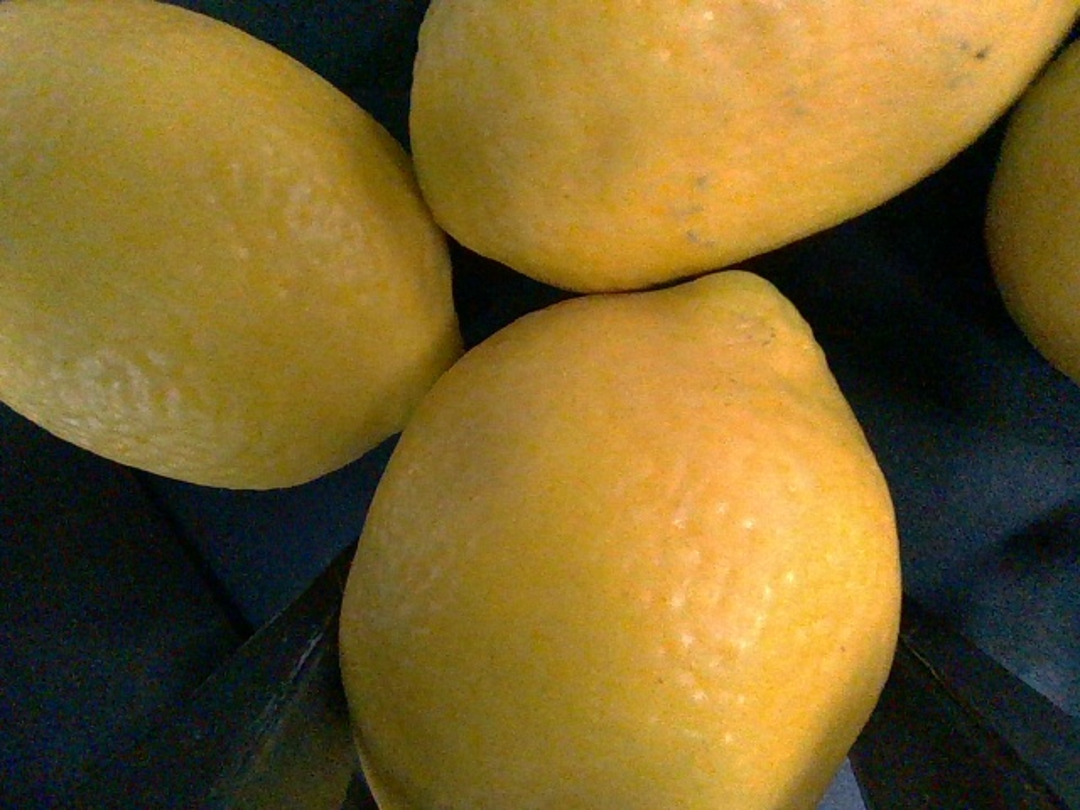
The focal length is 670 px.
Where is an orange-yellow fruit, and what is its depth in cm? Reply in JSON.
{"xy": [625, 589], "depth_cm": 5.7}
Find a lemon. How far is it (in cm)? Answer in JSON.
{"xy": [650, 142], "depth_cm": 6.1}
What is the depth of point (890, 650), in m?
0.07
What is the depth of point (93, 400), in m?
0.07
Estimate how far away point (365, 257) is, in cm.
7.6
